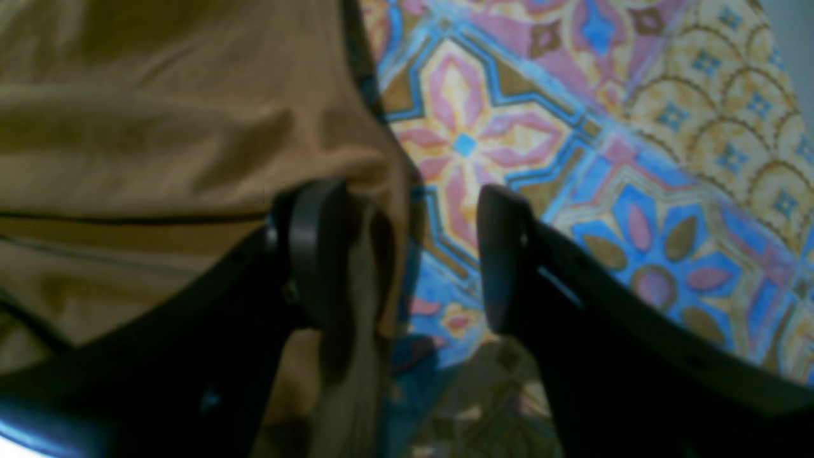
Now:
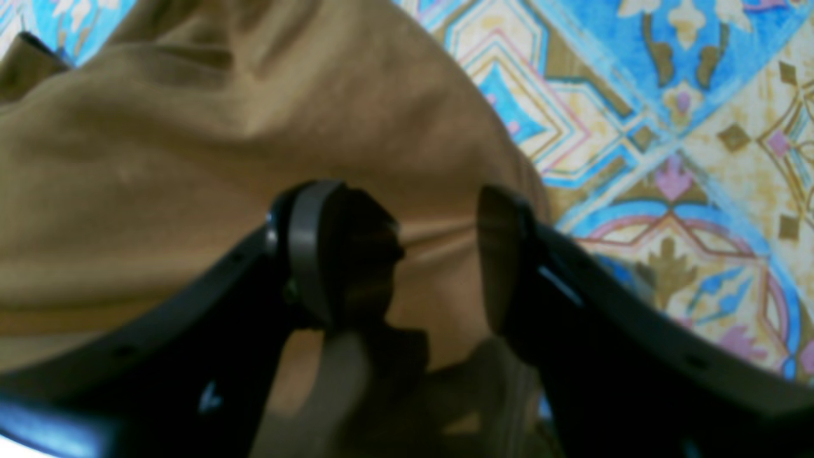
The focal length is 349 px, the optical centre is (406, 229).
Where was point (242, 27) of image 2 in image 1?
out of view
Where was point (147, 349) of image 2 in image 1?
on the gripper
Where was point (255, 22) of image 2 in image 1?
out of view
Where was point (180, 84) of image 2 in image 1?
out of view
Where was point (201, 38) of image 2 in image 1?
out of view
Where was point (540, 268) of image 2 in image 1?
on the gripper
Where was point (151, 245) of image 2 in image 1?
out of view
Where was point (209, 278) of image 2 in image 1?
on the gripper
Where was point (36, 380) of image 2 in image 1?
on the gripper
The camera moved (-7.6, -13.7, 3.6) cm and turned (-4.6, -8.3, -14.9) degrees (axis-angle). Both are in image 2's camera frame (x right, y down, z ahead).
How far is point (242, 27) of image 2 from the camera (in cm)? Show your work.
Same point in image 1: out of view, so can't triangulate
Estimated depth ≈ 12.4 cm
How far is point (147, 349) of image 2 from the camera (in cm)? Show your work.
Same point in image 1: it moves with the camera, so can't triangulate
Estimated depth ≈ 5.4 cm
